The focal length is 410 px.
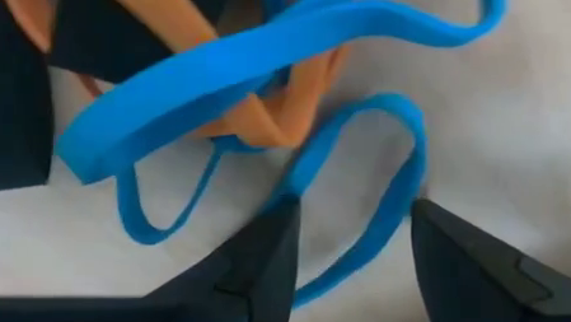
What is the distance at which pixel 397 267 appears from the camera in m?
0.119

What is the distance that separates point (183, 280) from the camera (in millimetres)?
65

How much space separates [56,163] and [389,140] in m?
0.083

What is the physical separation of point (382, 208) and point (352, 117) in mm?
28

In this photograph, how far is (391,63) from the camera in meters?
0.083

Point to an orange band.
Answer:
(280, 102)

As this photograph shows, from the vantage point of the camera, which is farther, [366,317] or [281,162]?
[366,317]

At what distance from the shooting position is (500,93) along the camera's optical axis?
8.3 cm

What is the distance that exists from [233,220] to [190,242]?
17 millimetres

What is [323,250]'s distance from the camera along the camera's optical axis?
0.118 meters

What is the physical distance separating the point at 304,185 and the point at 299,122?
0.096 feet

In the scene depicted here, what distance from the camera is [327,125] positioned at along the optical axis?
0.302 feet

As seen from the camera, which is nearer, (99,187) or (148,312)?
(148,312)

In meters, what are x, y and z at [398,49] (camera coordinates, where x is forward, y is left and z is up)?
(0.081, -0.023, 0.023)

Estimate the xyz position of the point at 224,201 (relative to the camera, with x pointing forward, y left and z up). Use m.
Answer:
(0.111, 0.016, -0.011)

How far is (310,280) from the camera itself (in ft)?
0.415

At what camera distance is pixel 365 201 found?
106 mm

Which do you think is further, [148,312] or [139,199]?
[139,199]
